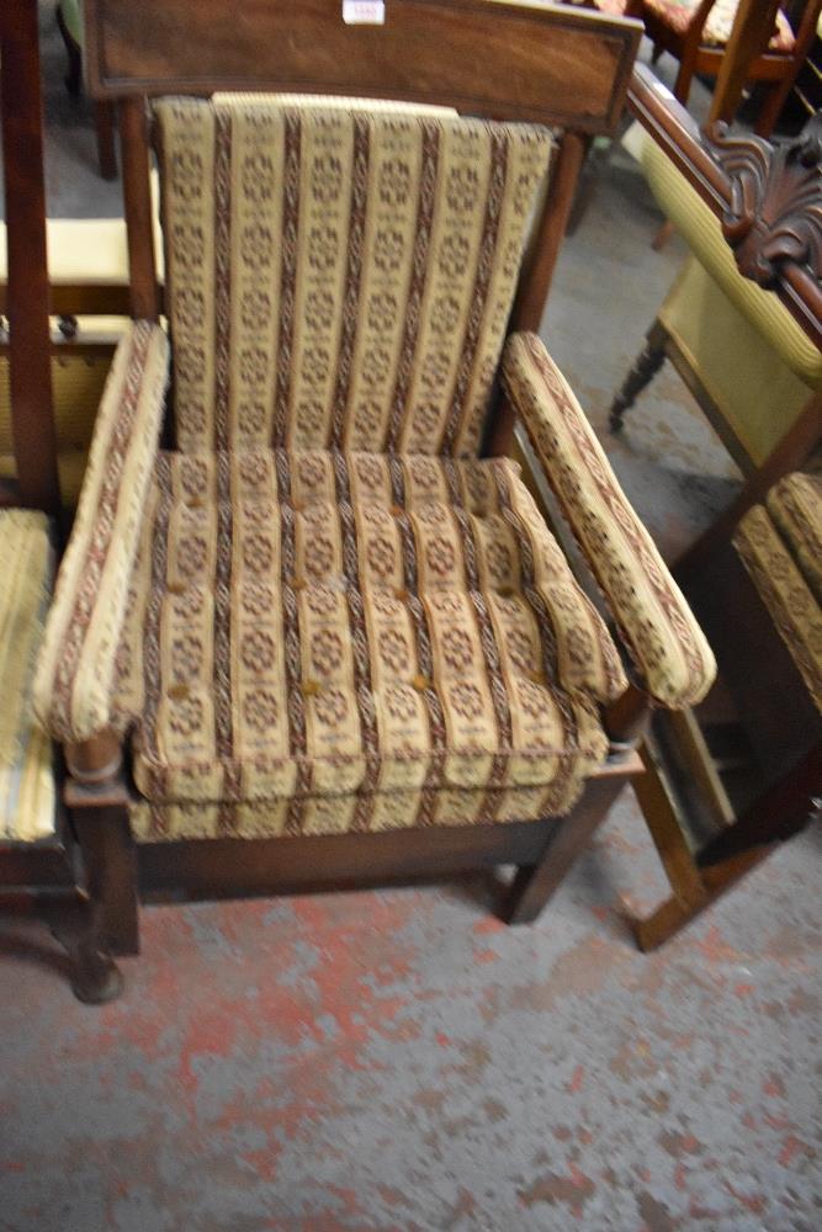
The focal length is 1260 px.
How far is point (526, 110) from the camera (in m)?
1.495
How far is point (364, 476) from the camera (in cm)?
168.2
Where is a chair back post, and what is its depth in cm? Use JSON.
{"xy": [540, 270], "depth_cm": 162.8}
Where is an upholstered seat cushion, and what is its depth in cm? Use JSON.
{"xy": [354, 646], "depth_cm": 147.5}
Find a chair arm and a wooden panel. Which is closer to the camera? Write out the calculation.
Chair arm: at (101, 546), depth ≈ 131.2 cm
Wooden panel: at (329, 858), depth ≈ 155.5 cm
Depths: 131.2 < 155.5
Answer: chair arm
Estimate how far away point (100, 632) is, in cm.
124.0
